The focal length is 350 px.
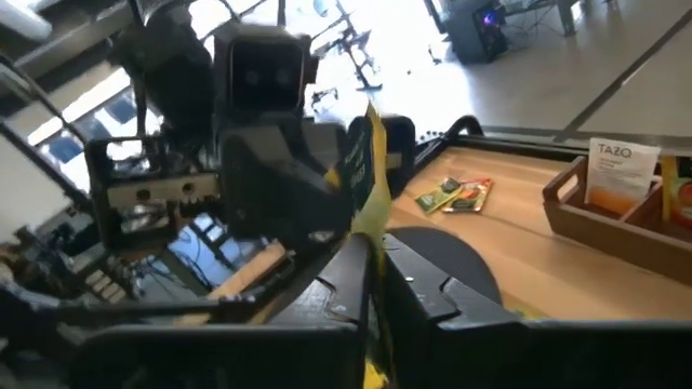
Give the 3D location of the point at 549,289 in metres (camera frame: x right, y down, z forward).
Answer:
(0.223, 0.105, 0.377)

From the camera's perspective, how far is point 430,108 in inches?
127.93

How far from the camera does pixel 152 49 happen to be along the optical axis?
21.9cm

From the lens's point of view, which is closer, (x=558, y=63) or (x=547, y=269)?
(x=547, y=269)

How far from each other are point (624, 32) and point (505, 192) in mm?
2861

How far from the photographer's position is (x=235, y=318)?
61.3 centimetres

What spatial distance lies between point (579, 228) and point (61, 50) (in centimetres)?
488.5

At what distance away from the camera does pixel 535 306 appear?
370 mm

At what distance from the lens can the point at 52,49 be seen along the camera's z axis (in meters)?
3.650

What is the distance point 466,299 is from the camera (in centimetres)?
6.6

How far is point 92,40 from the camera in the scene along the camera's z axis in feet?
12.502

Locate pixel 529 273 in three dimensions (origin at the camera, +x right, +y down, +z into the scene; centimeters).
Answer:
(21.4, 9.5, 40.4)

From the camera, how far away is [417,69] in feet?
14.652

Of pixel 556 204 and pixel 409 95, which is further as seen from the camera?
pixel 409 95

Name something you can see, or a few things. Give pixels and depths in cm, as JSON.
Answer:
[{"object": "white card", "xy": [620, 162], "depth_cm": 37.8}, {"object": "wooden tray", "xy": [606, 222], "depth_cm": 35.2}]

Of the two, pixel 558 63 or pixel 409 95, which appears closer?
pixel 558 63

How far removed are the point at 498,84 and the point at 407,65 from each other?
1823 mm

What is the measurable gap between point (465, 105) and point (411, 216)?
2.590 metres
